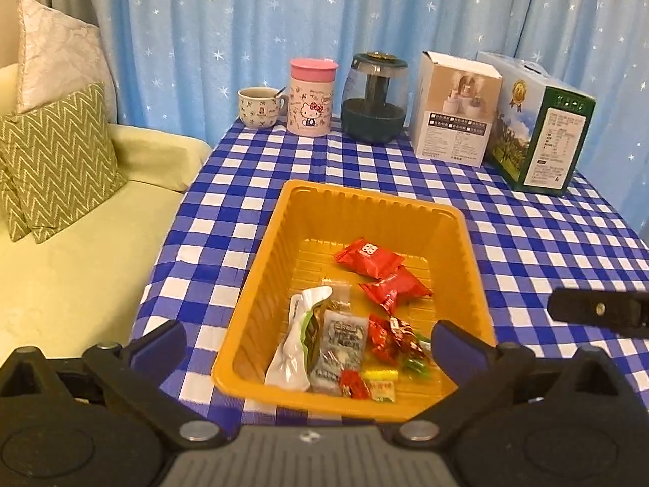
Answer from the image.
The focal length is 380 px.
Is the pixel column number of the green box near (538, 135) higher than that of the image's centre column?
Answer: yes
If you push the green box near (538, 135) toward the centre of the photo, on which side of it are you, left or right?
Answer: right
